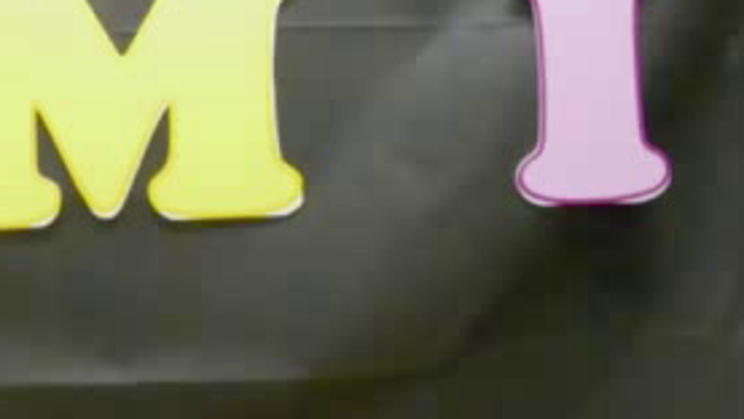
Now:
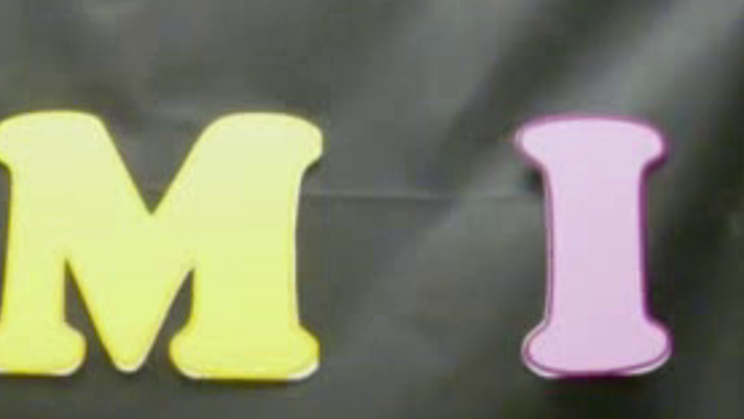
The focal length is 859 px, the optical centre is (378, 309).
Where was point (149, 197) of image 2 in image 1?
[119, 39]
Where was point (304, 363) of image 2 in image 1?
[288, 199]
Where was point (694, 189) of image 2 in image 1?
[690, 15]
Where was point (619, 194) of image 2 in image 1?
[611, 19]
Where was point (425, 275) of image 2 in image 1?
[411, 103]
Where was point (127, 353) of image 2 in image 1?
[104, 199]
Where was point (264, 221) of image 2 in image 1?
[240, 56]
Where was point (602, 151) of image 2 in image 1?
out of view
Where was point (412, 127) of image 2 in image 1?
out of view
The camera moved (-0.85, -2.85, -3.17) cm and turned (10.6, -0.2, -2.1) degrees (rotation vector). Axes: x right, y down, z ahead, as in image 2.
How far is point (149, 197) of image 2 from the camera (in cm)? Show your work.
Same point in image 1: (119, 39)
Lens distortion: too large to triangulate
Depth by eye ~ 84.9 cm
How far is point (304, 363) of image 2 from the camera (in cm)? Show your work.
Same point in image 1: (288, 199)
Lens distortion: too large to triangulate
Depth by eye ~ 85.8 cm
